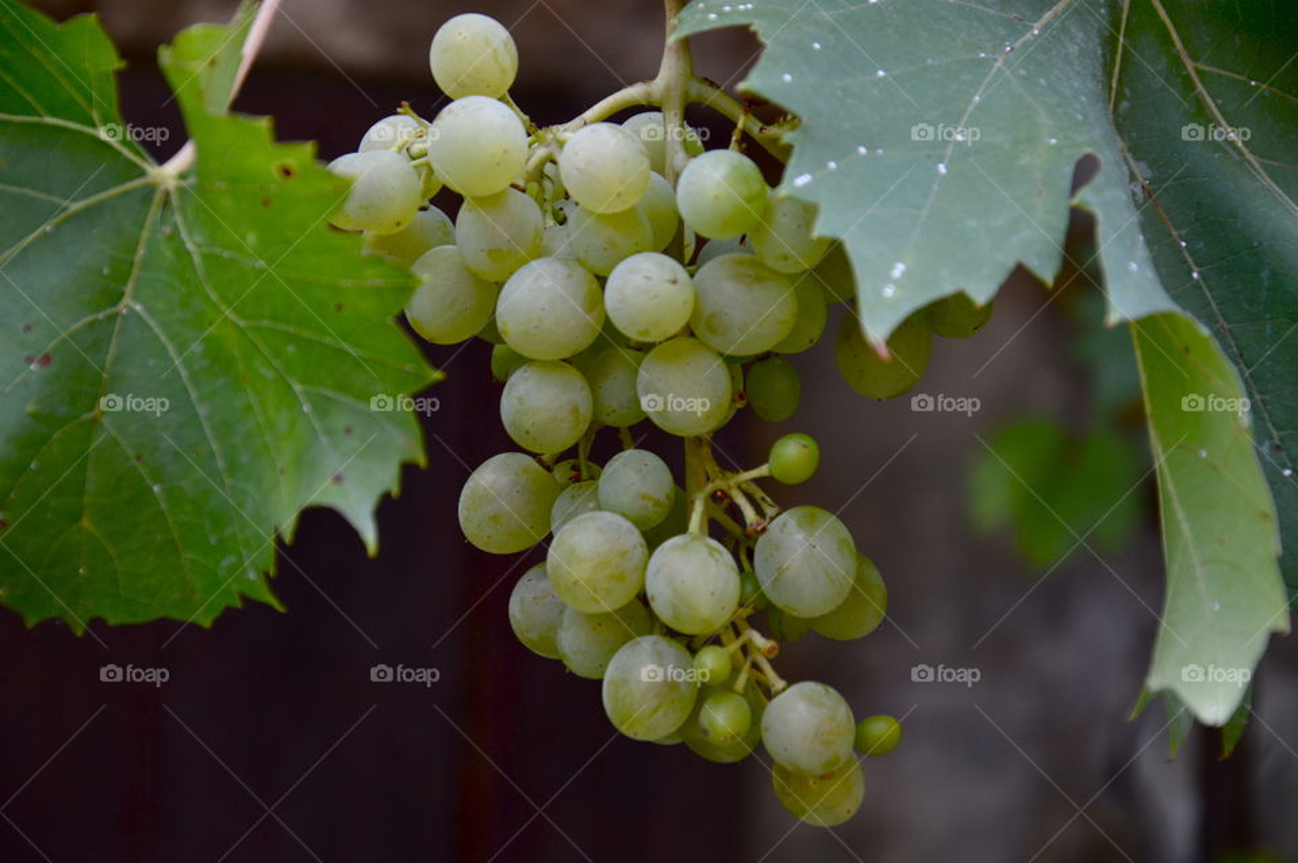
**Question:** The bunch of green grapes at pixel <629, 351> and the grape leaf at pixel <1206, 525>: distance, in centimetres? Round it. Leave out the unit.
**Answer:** 11

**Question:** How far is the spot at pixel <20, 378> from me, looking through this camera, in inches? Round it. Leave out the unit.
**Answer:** 13

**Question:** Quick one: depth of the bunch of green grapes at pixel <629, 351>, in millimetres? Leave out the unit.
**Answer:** 339

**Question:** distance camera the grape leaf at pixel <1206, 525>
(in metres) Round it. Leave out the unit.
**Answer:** 0.28

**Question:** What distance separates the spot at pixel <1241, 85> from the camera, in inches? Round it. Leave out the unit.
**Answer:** 14

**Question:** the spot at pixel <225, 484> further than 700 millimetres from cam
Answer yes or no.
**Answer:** No.

